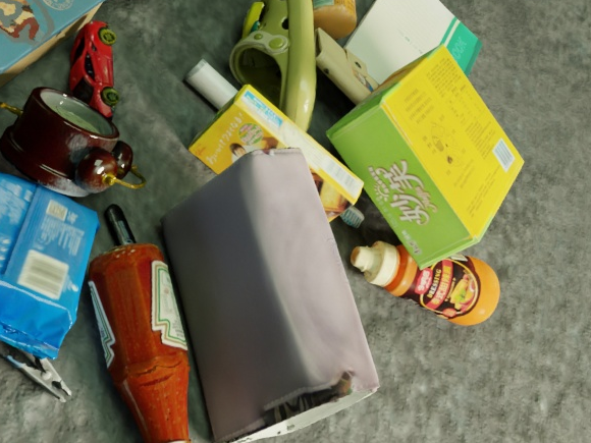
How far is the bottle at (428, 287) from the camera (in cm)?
89.7
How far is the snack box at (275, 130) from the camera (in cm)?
83.7
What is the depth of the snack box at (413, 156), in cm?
91.3
